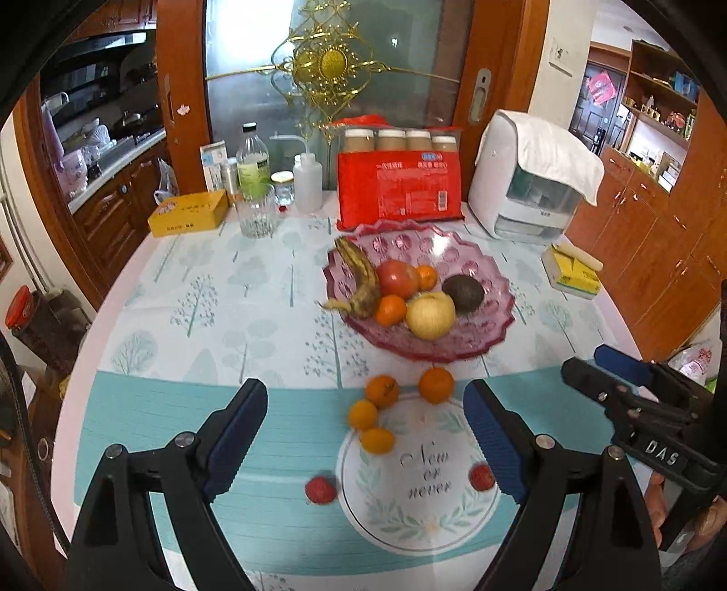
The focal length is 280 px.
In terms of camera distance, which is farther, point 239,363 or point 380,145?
point 380,145

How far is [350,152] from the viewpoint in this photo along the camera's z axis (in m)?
0.451

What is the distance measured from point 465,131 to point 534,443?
2.349 ft

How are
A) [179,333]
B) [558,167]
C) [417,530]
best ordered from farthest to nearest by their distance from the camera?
[558,167], [179,333], [417,530]

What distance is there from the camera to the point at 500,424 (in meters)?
0.080

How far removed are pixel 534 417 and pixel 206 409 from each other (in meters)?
0.441

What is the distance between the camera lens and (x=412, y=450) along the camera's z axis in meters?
0.291

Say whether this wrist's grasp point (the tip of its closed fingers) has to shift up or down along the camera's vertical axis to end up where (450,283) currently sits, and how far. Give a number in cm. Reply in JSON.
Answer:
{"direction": "up", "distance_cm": 7.0}

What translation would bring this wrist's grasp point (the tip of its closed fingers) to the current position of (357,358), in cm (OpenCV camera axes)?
(-0.6, 3.1, 23.6)

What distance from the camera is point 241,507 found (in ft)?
0.745

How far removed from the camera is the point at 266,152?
520mm

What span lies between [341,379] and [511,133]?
0.535 meters

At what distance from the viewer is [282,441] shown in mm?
285

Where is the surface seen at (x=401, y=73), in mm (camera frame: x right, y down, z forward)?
(92, -538, 469)

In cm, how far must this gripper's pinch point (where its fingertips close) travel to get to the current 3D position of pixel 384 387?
18.6

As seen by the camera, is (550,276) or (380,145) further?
(550,276)

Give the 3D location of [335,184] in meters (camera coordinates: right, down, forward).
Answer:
(-0.069, -0.325, 0.682)

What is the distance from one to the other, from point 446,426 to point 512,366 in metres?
0.149

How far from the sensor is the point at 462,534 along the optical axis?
223 mm

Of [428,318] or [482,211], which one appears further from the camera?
[482,211]

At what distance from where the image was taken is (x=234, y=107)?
487 millimetres

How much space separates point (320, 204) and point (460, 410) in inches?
19.76

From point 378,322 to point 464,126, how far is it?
0.551m

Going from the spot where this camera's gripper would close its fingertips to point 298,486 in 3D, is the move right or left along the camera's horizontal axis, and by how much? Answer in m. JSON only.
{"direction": "left", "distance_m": 0.068}

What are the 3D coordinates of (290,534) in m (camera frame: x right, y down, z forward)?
(-0.075, 0.238, 0.216)

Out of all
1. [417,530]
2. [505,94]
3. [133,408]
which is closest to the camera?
[417,530]

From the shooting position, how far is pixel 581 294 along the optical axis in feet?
1.596
